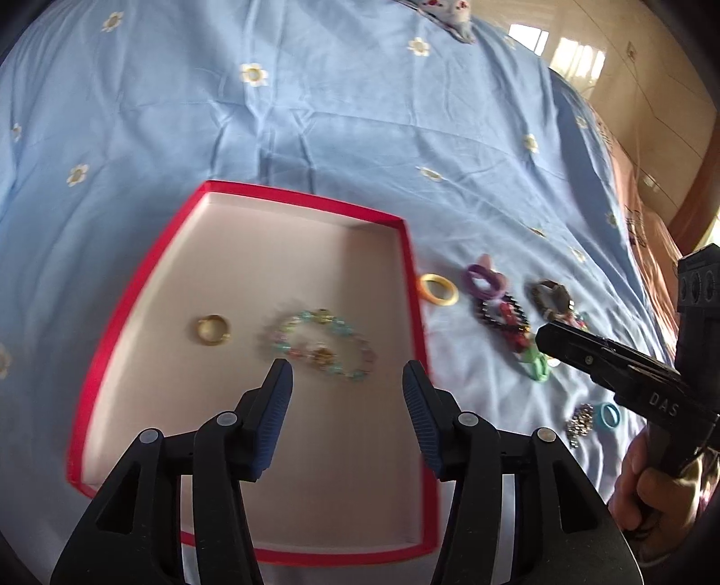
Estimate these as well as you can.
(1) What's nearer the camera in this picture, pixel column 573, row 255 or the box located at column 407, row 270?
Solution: box located at column 407, row 270
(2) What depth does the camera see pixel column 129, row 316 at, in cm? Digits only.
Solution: 14.8
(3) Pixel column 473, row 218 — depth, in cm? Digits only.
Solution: 33.9
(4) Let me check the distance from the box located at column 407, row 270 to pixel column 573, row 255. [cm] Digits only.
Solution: 40.0
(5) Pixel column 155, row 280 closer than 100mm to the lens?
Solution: no
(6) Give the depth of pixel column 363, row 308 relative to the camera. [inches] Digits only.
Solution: 8.7
